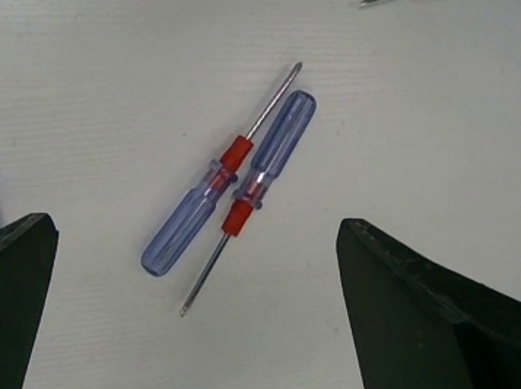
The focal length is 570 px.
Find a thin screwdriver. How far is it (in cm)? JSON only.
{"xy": [170, 242], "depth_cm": 35.2}
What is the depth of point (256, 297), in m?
0.383
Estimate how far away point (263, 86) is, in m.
0.368
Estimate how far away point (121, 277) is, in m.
0.358
